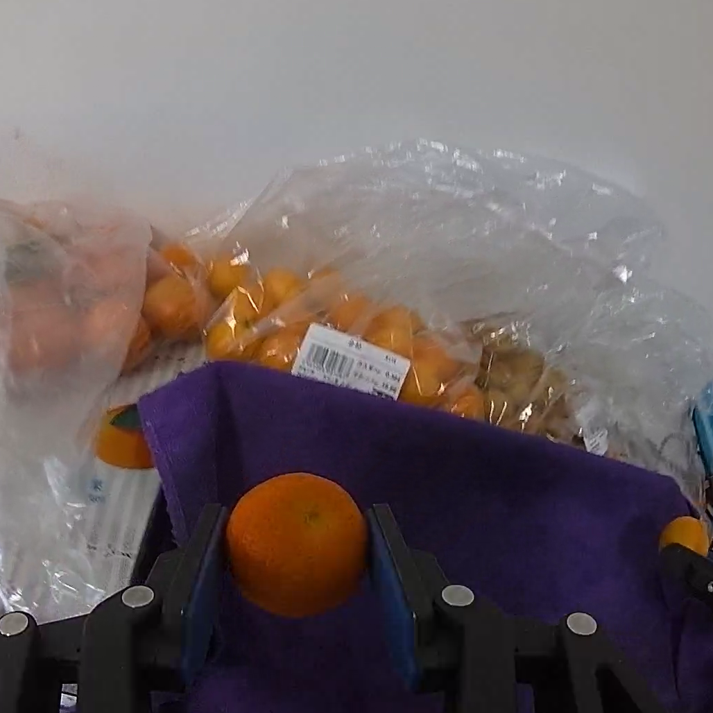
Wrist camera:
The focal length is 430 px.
1. will need to grip the orange @ (x=297, y=537), how wide is it
Use a full sentence.
The estimated width of the orange @ (x=297, y=537) is 3.6 centimetres.
